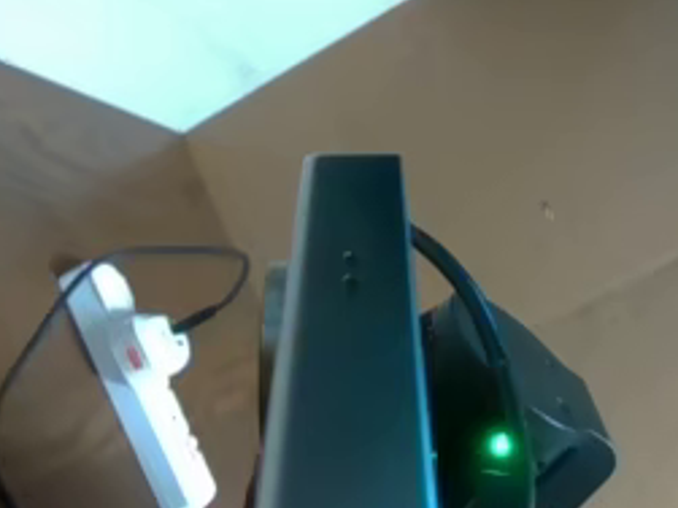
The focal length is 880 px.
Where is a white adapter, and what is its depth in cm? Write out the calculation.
Pixel: (139, 355)
Endpoints: (99, 265), (209, 500)
Span in the image = sqrt((209 - 99)^2 + (500 - 265)^2) = 259 px
Physical span ≈ 20.4 cm
Depth = focal length * physical span / span in the image = 880 * 20.4 / 259 = 69.3 cm
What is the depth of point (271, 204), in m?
1.106
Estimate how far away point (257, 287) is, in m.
1.120
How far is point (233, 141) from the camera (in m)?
1.122
